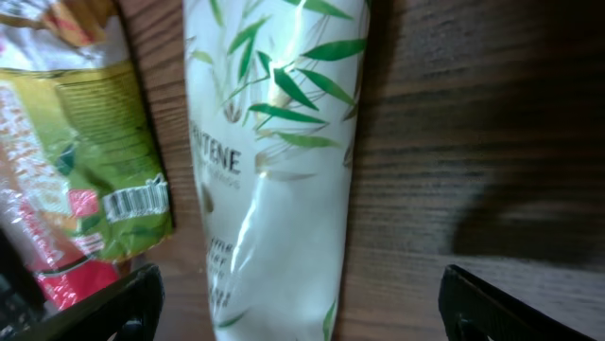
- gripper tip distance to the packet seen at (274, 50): 68 millimetres
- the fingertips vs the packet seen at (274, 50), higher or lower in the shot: lower
